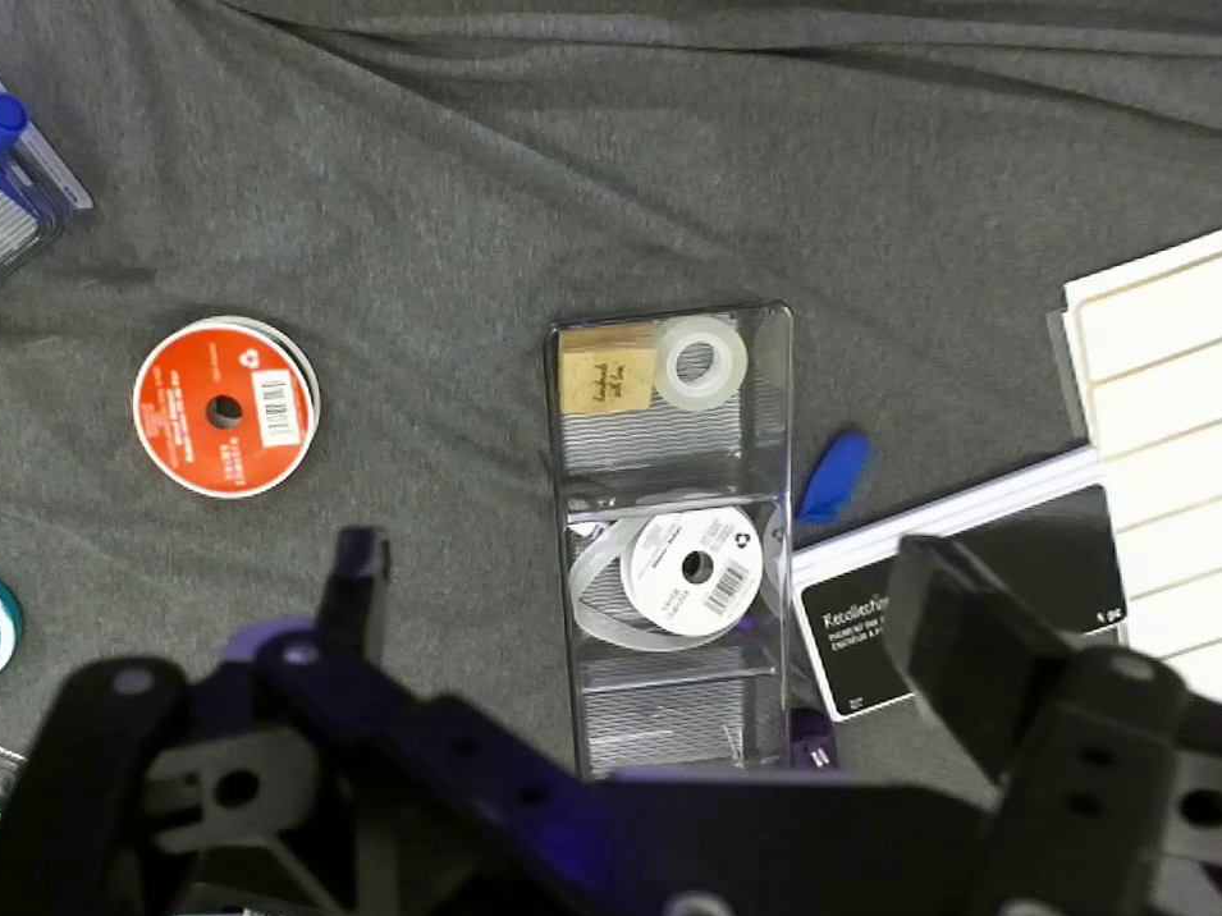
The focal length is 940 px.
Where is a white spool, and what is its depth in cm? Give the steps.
Location: (696, 394)
Endpoints: (701, 316), (701, 410)
Apparent size = 410 - 316 = 94 px
Actual size ≈ 5.3 cm
Depth = focal length * actual size / apparent size = 940 * 5.3 / 94 = 53.0 cm
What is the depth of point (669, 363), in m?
0.528
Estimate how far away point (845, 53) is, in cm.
48.1
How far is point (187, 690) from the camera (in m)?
0.110
